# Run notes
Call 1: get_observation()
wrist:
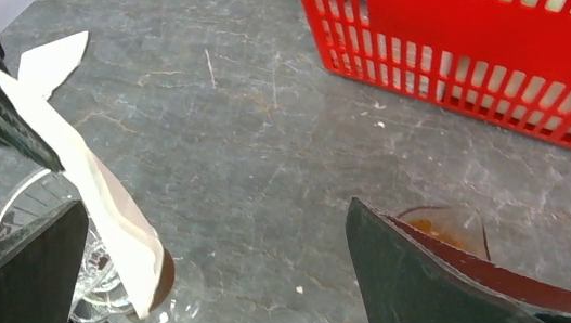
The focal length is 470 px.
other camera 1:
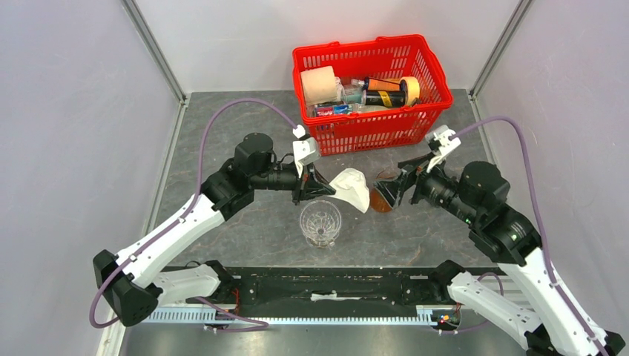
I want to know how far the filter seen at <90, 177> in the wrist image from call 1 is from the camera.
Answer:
20.3 cm
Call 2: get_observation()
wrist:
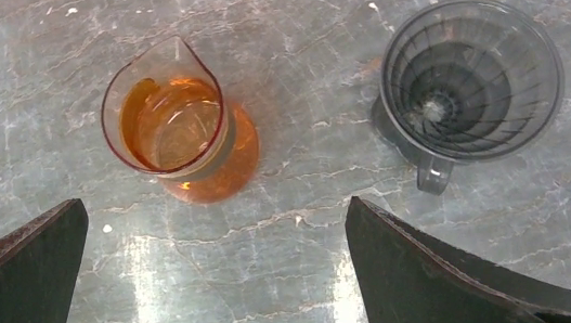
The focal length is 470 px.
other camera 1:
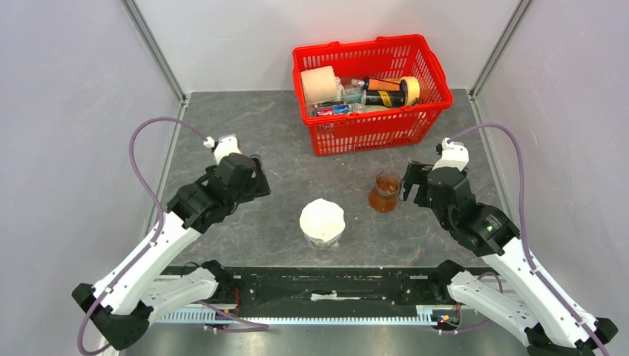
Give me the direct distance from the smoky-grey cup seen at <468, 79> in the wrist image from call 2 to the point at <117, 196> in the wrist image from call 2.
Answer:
28.6 cm
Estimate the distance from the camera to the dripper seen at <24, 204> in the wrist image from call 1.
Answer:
31.8 cm
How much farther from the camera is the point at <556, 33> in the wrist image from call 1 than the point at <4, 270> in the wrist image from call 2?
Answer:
27.4 cm
